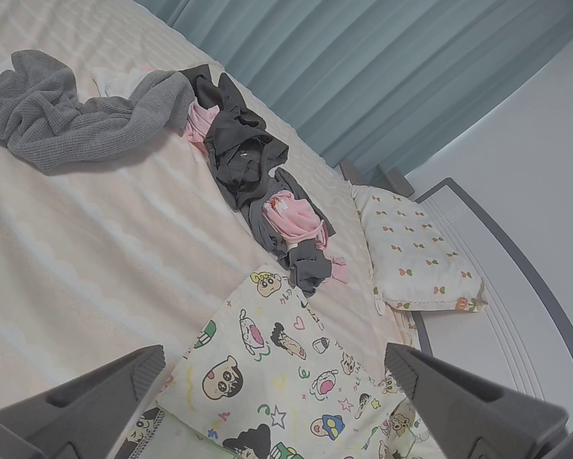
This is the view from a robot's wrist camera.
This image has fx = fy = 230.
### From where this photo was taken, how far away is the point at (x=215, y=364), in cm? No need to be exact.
21 cm.

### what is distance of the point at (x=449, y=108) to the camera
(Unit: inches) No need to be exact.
46 in.

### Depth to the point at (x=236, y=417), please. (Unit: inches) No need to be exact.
7 in.

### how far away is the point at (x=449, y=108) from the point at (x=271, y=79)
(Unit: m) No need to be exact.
1.09 m.

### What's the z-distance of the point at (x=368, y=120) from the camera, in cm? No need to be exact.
130 cm.

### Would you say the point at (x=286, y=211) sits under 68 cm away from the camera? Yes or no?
Yes.

